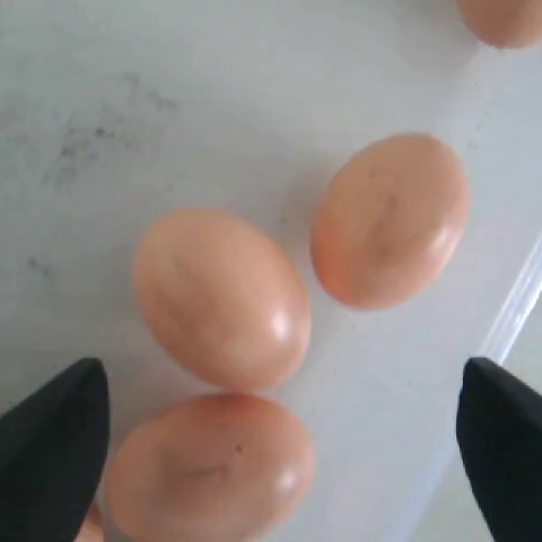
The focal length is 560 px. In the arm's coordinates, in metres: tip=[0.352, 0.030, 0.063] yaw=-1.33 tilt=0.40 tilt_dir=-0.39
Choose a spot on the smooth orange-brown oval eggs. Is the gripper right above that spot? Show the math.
Smooth orange-brown oval eggs: at (223, 295)
Spot straight below the gripper: (264, 365)
Offset right in the picture: about -0.012 m
Offset up in the picture: about 0.018 m
Picture right, in the arm's axes = (cos(yaw), sin(yaw)) = (cos(-1.33), sin(-1.33)) = (0.238, -0.971)
Picture up, in the arm's axes = (-sin(yaw), cos(yaw)) = (0.971, 0.238)
Move = offset right * picture right + offset up * picture up = -0.012 * (0.238, -0.971) + 0.018 * (0.971, 0.238) = (0.015, 0.016) m
Goal = tip + move = (0.352, 0.030) + (0.015, 0.016) = (0.367, 0.046) m
Distance to move = sqrt(0.015^2 + 0.016^2) = 0.022 m
Lined up (within 0.02 m)? 0.022 >= 0.02, so no
